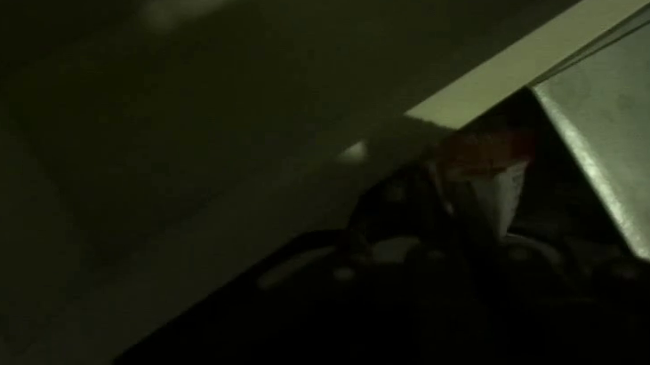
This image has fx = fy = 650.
Pixel (642, 177) or pixel (315, 169): which one is nearer the camera? Pixel (315, 169)
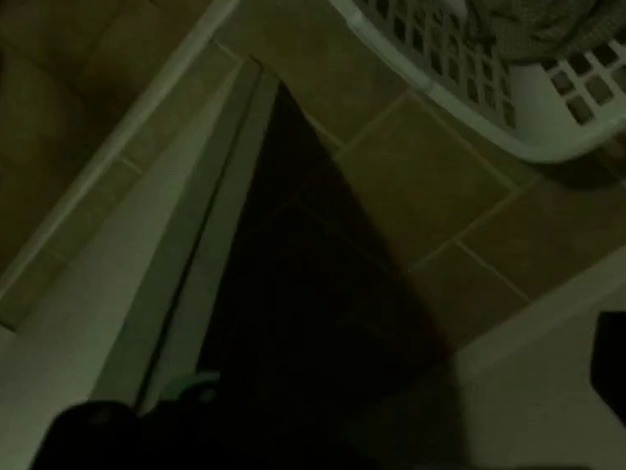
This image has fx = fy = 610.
Pixel (227, 2) or pixel (336, 241): which one is nearer the camera? Pixel (227, 2)
